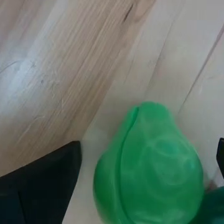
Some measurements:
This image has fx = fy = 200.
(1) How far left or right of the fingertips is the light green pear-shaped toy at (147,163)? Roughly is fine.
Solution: 3 mm left
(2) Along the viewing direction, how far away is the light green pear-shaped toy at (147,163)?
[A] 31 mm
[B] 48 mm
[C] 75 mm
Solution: [C]
